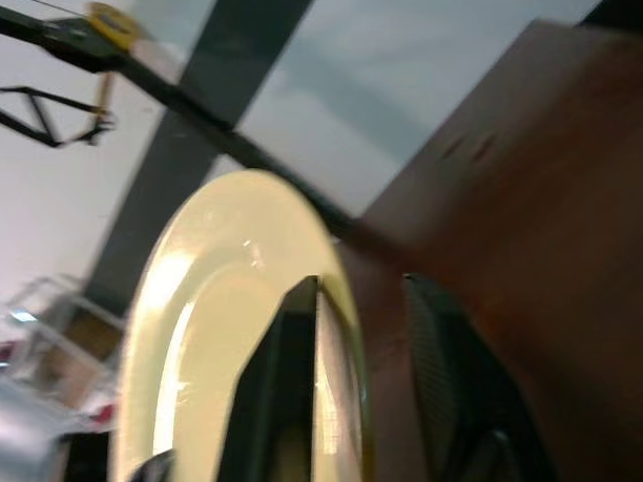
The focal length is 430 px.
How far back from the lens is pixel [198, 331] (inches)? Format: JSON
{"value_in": 7.9}
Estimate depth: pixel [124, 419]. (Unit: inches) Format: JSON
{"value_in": 9.4}
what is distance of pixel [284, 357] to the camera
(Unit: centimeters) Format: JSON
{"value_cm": 7.5}
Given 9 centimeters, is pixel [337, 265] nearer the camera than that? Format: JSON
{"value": false}
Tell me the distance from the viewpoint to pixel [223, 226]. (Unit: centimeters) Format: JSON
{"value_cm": 19.5}
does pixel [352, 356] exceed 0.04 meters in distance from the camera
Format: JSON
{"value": true}
